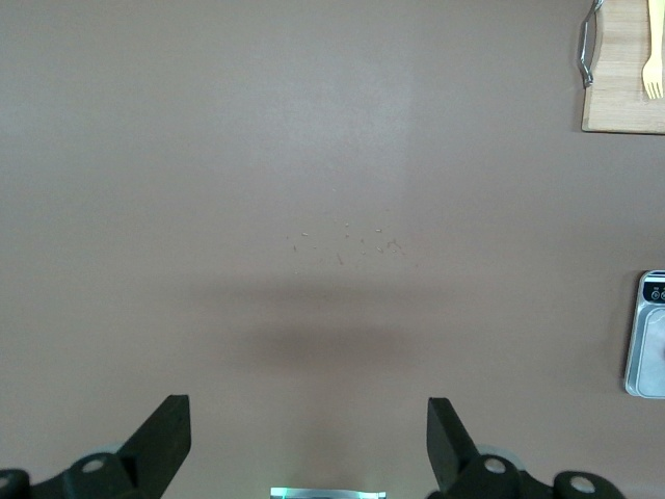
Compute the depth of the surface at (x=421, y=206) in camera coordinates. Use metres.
~0.597 m
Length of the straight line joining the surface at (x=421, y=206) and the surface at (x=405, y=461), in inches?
~16.7 in
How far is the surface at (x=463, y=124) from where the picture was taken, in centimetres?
~57.7 cm
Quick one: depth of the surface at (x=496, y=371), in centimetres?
~64.3 cm
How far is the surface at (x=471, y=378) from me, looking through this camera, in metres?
~0.645 m
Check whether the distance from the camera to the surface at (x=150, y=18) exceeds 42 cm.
yes
